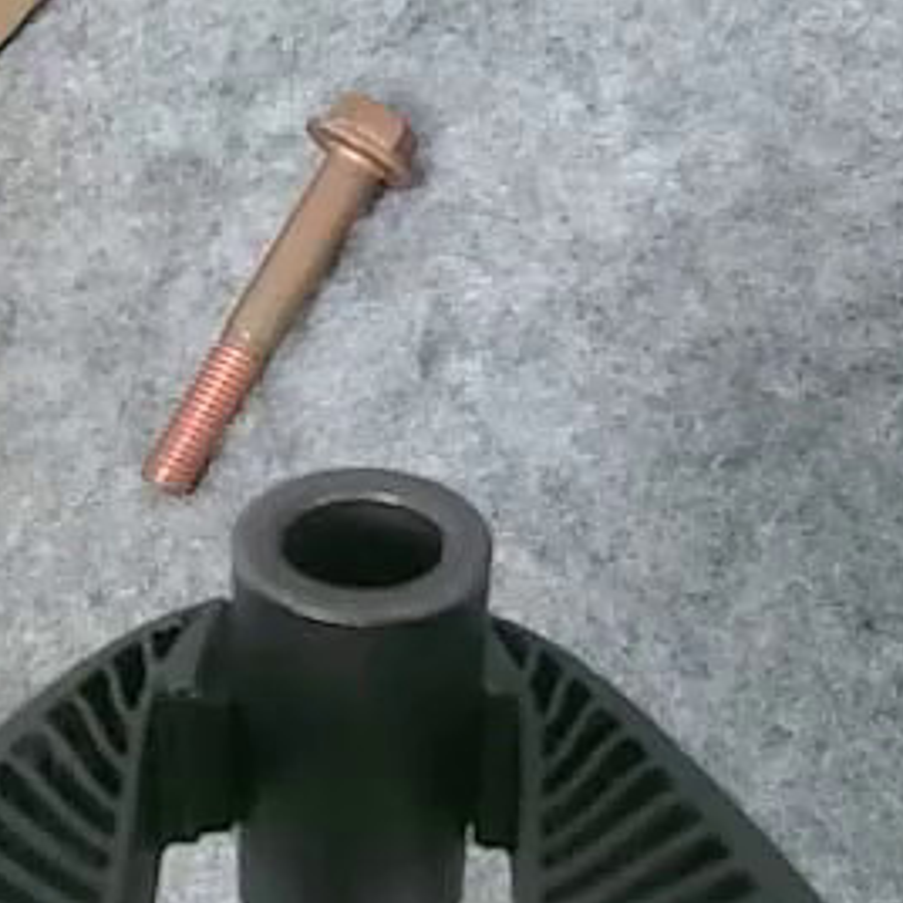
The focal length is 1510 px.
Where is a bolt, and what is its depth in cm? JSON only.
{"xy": [362, 133], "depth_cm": 25.8}
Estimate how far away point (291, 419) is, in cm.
25.9
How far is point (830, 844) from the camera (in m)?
0.21
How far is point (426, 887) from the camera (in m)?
0.13
